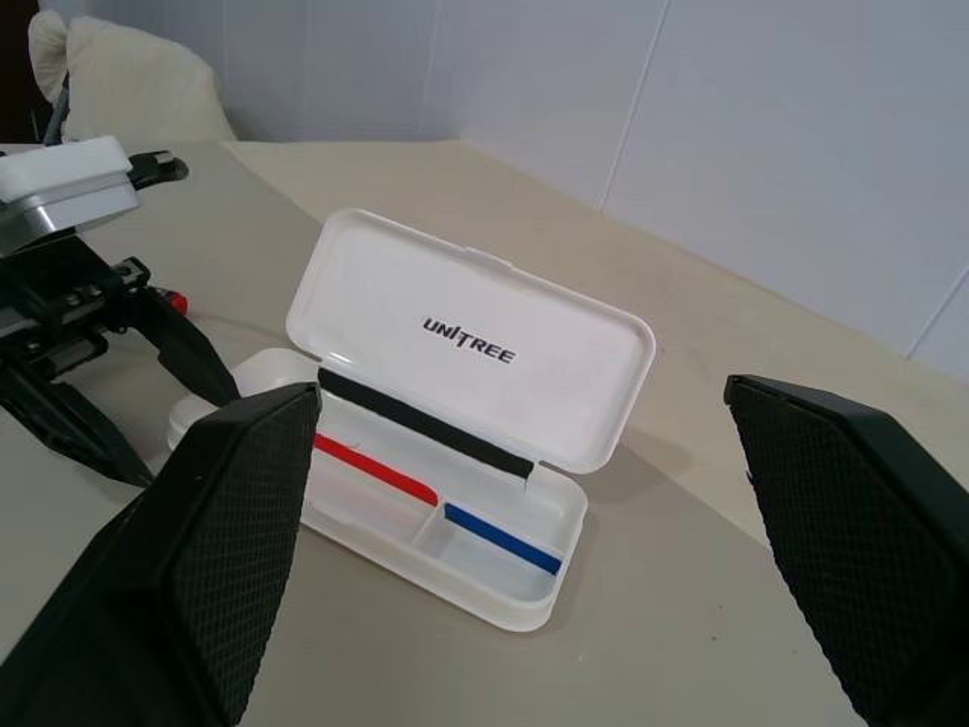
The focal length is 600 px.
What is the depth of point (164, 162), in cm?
24.1
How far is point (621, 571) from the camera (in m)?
0.277
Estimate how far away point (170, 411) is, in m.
0.294
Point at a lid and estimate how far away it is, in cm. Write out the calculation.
Location: (523, 362)
Opposite edges: (306, 271), (630, 408)
Size in the image = √((630 - 306)² + (408 - 271)²) = 352 px
Real size ≈ 18.0 cm
Distance = focal length × real size / size in the image = 600 × 18.0 / 352 = 30.7 cm
